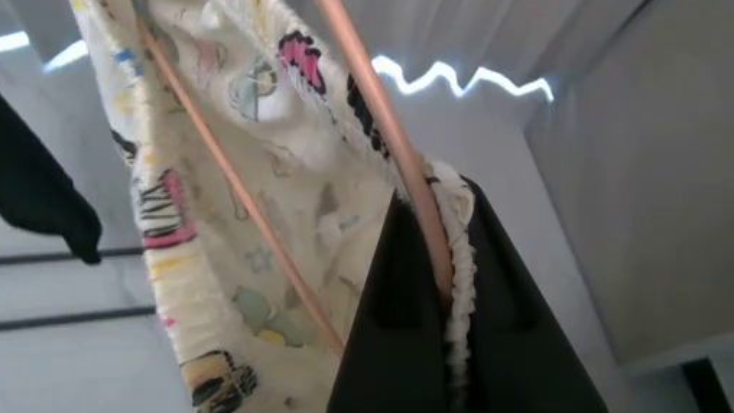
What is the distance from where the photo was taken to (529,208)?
54.25 inches

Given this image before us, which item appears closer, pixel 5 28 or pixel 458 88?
pixel 5 28

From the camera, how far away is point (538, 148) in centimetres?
149.1

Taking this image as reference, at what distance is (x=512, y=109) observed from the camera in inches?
60.46

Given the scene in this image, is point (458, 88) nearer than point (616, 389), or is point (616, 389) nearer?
point (616, 389)

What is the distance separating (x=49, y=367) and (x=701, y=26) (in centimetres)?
154.4

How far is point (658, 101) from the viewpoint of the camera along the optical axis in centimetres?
108.6

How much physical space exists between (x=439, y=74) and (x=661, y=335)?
984mm

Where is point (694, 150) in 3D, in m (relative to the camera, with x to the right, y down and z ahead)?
(0.732, -0.125, 1.003)

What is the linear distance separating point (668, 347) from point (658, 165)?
0.431m

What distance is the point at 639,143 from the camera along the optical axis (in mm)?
1136

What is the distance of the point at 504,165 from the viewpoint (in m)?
1.431

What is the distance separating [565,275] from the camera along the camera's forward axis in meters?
1.300

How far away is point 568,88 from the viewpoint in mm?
1367

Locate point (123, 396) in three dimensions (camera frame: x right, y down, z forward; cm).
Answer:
(-49.0, 38.4, 98.9)

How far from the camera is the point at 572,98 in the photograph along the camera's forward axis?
1353 mm

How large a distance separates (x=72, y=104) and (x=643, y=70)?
1435 millimetres

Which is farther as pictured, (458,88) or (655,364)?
(458,88)

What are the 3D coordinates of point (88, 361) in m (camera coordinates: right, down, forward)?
(-0.565, 0.316, 1.000)

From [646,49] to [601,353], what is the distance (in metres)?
0.788

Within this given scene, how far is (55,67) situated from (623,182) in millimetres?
1492
